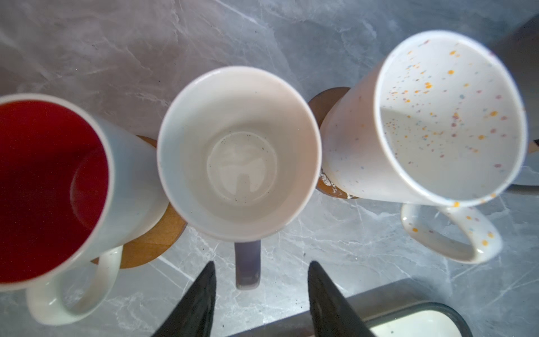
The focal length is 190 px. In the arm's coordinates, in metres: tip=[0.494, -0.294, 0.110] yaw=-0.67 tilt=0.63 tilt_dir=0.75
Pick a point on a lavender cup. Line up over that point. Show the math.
Lavender cup: pixel (239, 152)
Where the gripper would land: (250, 236)
Offset right in the picture ≈ -0.012 m
Offset up in the picture ≈ 0.077 m
Picture right, in the arm's axes = (cos(yaw), sin(yaw)) = (cos(-0.67), sin(-0.67)) = (0.784, -0.621)
Picture up, in the arm's axes = (-sin(yaw), cos(yaw)) = (0.621, 0.784)
Move = offset right × picture right + offset up × picture up = -0.012 × (0.784, -0.621) + 0.077 × (0.621, 0.784) = (0.038, 0.068) m
Target = tip + move = (0.494, -0.294) + (0.038, 0.068) = (0.532, -0.226) m
Length of the move = √(0.038² + 0.068²) = 0.078 m
Already lined up (within 0.02 m)? 0.078 ≥ 0.02, so no
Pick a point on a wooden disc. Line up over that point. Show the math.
Wooden disc: pixel (326, 99)
Where the gripper would land: (250, 236)
Offset right in the picture ≈ 0.077 m
Offset up in the picture ≈ 0.130 m
Picture right, in the arm's axes = (cos(yaw), sin(yaw)) = (cos(-0.67), sin(-0.67)) = (0.784, -0.621)
Picture up, in the arm's axes = (-sin(yaw), cos(yaw)) = (0.621, 0.784)
Move = offset right × picture right + offset up × picture up = 0.077 × (0.784, -0.621) + 0.130 × (0.621, 0.784) = (0.141, 0.054) m
Target = tip + move = (0.494, -0.294) + (0.141, 0.054) = (0.635, -0.240) m
Length of the move = √(0.141² + 0.054²) = 0.151 m
Already lined up (within 0.02 m)? 0.151 ≥ 0.02, so no
